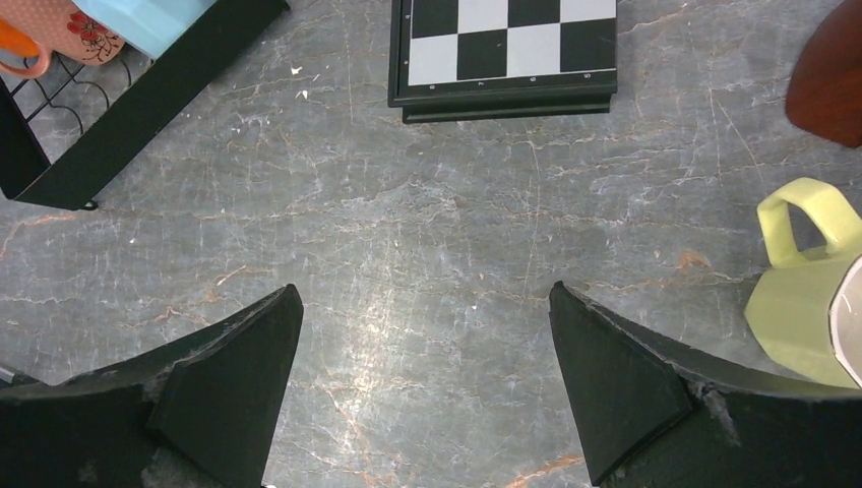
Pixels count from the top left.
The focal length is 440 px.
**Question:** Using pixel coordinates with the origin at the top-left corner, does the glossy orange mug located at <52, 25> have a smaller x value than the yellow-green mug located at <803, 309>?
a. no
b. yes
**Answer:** b

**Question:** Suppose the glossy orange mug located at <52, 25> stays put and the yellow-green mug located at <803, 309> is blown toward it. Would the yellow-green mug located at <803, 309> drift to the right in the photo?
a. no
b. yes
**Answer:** a

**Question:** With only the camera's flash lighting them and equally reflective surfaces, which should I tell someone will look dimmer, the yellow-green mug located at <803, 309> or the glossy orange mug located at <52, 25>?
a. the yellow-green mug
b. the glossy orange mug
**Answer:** b

